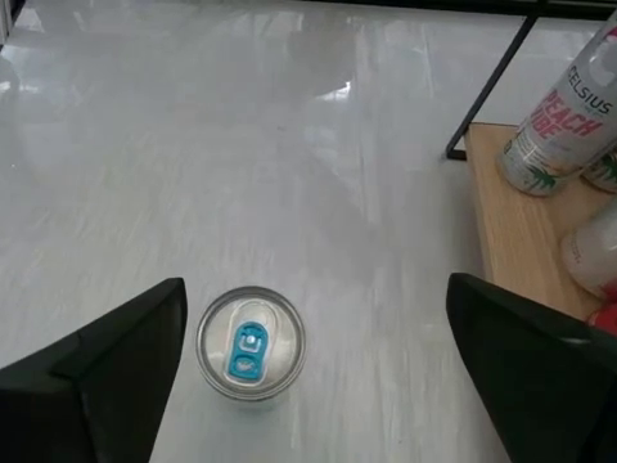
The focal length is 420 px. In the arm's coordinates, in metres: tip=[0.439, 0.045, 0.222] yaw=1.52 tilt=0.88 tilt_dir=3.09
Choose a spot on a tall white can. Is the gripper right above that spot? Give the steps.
Tall white can: pixel (580, 104)
Spot straight below the gripper: (299, 376)
Error right in the image ≈ 0.182 m
Error up in the image ≈ 0.164 m
Image right, in the arm's axes = (cos(yaw), sin(yaw)) = (cos(1.52), sin(1.52)) = (0.051, 0.999)
Image up, in the arm's axes = (-sin(yaw), cos(yaw)) = (-0.999, 0.051)
Move = error right × image right + error up × image up = 0.182 × (0.051, 0.999) + 0.164 × (-0.999, 0.051) = (-0.155, 0.190) m
Goal = tip + move = (0.439, 0.045) + (-0.155, 0.190) = (0.284, 0.235) m
Length of the move = √((-0.155)² + 0.190²) = 0.245 m
Lined up (within 0.02 m)? 0.245 ≥ 0.02, so no
